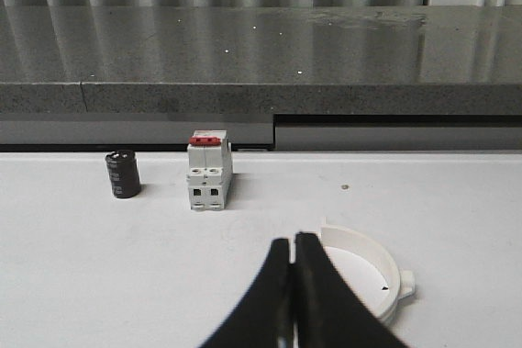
Question: Tell me how wide the black cylinder is. (in inches)
Answer: 1.1 in

Question: Tell me the distance from the camera to the black cylinder. (in inches)
Answer: 18.9 in

Question: Check the length of the black cylinder. (in inches)
Answer: 2.1 in

